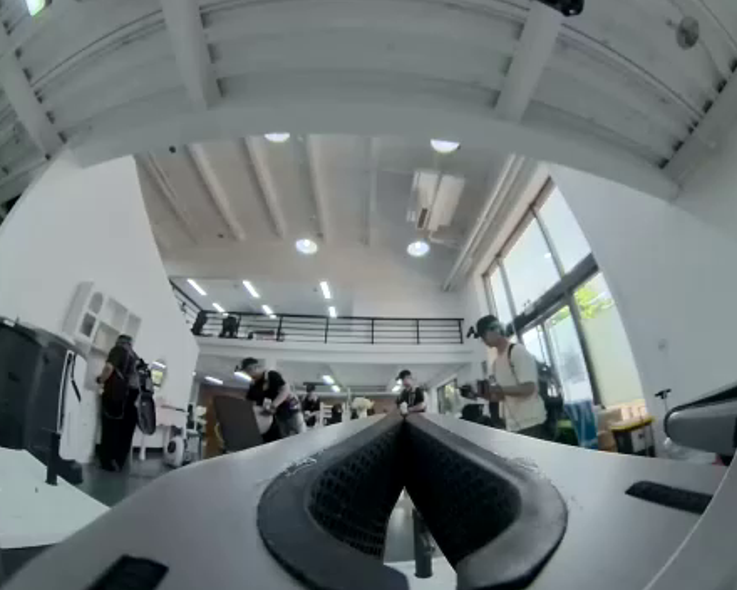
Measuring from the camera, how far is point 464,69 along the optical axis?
3.586 ft

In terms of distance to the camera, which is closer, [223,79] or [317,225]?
[223,79]

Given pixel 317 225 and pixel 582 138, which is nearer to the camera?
pixel 582 138

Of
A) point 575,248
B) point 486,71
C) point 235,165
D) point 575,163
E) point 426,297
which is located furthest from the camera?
point 426,297

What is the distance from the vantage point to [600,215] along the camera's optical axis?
222.4 centimetres

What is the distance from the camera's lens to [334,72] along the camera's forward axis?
1178 millimetres

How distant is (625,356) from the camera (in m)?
2.17

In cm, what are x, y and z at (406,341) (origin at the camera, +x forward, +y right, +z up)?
(634.2, 95.2, -118.4)

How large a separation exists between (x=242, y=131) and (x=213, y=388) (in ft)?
25.98

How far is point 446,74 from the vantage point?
3.722 feet

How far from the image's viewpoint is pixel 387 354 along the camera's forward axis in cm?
597.9

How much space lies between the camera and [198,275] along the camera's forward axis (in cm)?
672.8

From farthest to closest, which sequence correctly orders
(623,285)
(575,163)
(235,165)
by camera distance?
(235,165) → (623,285) → (575,163)

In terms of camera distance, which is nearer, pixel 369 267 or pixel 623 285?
pixel 623 285

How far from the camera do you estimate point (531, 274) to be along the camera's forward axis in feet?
13.51

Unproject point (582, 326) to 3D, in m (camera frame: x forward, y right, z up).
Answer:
(2.911, 3.062, -0.471)

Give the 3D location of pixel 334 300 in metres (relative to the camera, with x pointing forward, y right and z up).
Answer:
(7.244, -0.985, -0.169)

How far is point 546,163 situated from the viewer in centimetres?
308.9

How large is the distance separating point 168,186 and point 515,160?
7751 millimetres

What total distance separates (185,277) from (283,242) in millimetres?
3132

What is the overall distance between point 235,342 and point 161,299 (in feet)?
8.78

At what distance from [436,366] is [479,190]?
437.4cm

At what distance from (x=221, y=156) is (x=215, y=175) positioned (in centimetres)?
60.2
